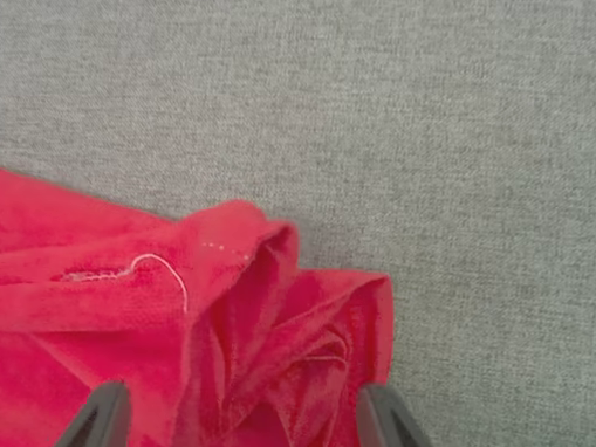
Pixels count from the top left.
Looking at this photo, what's the depth of pixel (554, 158) in meters? No need to be exact. Number only. 0.17
Looking at this photo, what's the depth of pixel (335, 427) in meters? No need to be exact. Number only. 0.15
Looking at this photo, what's the depth of pixel (26, 8) in meters? No need to be exact. Number only. 0.22
Looking at this photo, what's the depth of pixel (402, 363) in meters? No need to be exact. Number only. 0.16
Looking at this photo, what's the depth of pixel (484, 275) in meters? No need to be exact. Number only. 0.17
Looking at this photo, what's the depth of pixel (365, 301) in meters? No need to be exact. Number only. 0.15
Work out how far pixel (127, 198) is from the camera's viewpoint. (Unit: meters) No need to be exact. Number only. 0.19
